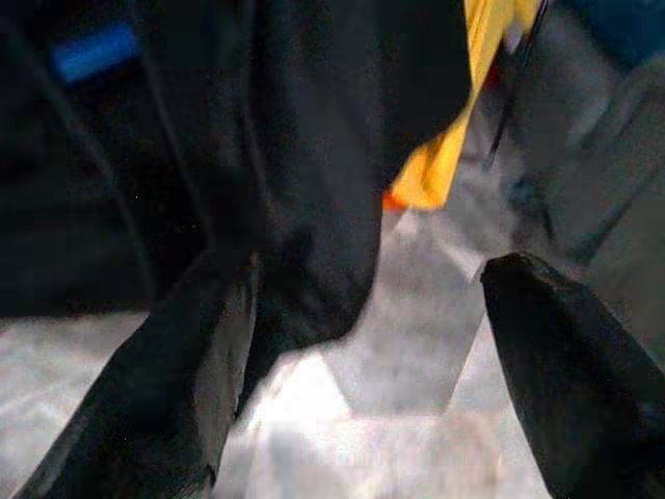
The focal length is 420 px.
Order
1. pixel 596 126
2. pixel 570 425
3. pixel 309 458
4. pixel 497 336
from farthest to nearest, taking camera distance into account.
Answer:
pixel 596 126
pixel 309 458
pixel 497 336
pixel 570 425

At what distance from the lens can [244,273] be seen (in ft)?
0.258

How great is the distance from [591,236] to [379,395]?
1.875 ft

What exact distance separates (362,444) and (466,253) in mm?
574

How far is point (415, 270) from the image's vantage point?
3.441 ft

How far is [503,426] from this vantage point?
826 millimetres

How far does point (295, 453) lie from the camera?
2.432 ft

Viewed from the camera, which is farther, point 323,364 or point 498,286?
point 323,364

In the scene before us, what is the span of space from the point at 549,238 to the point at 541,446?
109.7cm

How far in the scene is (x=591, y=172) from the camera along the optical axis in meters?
0.926

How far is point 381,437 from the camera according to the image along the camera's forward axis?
2.558 feet

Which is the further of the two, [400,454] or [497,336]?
[400,454]

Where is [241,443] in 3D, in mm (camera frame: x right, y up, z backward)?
(-164, -349, -739)

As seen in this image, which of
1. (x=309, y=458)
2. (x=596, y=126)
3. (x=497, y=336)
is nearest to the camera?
(x=497, y=336)

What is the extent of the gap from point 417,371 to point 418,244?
0.360 metres

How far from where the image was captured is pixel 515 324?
0.081 metres

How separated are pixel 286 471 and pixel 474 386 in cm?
41.3

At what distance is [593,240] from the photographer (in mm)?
904

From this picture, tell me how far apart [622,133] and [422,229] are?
0.494 m

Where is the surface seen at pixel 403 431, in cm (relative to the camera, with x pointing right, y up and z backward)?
(13.1, -35.2, -79.2)

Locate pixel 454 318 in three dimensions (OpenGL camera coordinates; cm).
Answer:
(27.7, -16.9, -97.1)

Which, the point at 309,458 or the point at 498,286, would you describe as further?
the point at 309,458

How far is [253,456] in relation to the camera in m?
0.728
